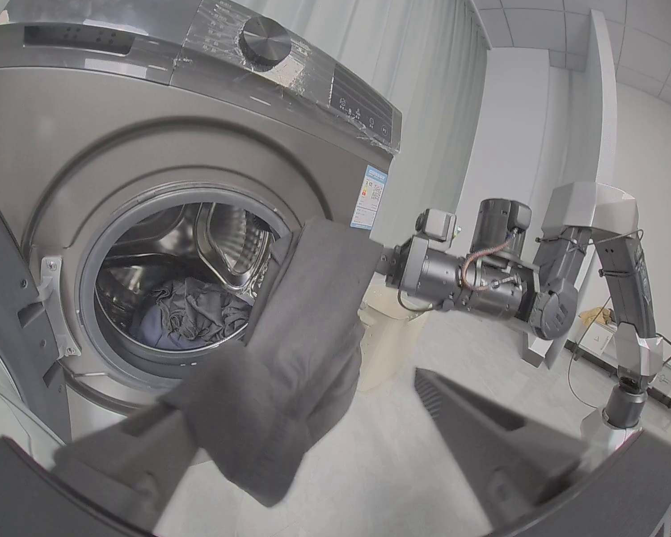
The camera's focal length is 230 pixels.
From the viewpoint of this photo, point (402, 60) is 97.5 cm away.
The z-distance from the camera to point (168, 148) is 17.9 cm.
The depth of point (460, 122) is 169.3 cm.
